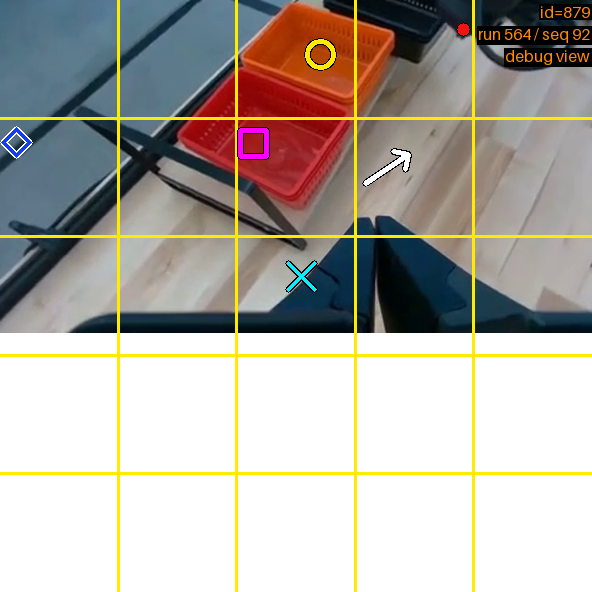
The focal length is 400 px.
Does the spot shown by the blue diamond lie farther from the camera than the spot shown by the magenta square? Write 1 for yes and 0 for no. 1
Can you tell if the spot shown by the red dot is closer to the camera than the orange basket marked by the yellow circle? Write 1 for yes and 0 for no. 1
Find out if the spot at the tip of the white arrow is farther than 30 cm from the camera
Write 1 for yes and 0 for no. 1
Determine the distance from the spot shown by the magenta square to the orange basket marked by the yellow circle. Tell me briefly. My estimate is 16 cm.
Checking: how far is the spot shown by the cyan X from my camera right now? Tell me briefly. Roughly 45 cm.
